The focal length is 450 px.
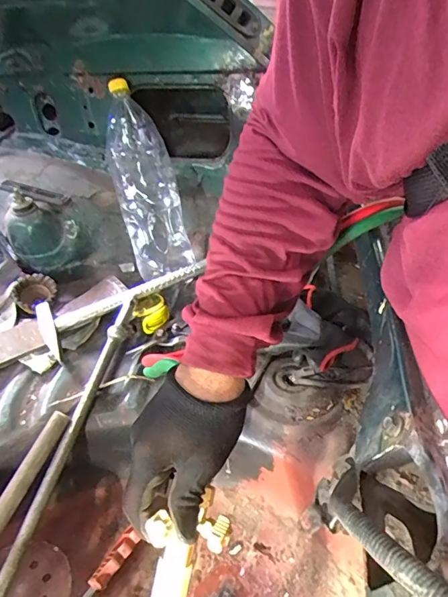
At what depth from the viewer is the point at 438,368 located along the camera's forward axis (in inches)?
11.59

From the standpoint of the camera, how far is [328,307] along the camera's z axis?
26.25 inches

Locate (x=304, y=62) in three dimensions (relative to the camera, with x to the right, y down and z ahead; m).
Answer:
(0.055, -0.161, 0.306)

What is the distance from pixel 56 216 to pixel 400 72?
2.107ft

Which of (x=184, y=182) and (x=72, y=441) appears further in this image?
(x=184, y=182)

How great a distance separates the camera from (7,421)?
57.9cm

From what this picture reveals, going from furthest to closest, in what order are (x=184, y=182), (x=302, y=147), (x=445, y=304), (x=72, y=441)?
(x=184, y=182) → (x=72, y=441) → (x=302, y=147) → (x=445, y=304)

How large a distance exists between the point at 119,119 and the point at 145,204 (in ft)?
0.453

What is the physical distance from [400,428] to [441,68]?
0.676 ft

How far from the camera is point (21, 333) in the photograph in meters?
0.678

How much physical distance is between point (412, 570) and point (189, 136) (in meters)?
0.793

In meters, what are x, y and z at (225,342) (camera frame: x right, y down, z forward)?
(0.001, 0.035, 0.362)

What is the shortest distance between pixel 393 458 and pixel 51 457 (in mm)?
422

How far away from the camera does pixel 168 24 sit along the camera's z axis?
1395 mm

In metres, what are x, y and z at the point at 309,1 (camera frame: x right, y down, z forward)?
(0.052, -0.179, 0.271)

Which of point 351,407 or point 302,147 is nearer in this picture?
point 302,147

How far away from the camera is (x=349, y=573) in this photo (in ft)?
1.753

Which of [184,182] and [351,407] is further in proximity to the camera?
[184,182]

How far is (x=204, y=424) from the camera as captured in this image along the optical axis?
35.0cm

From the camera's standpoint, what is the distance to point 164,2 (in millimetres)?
1384

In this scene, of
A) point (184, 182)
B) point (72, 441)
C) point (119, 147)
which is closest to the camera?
point (72, 441)

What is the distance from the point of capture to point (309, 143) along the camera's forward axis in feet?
1.178

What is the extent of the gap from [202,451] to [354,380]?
330mm
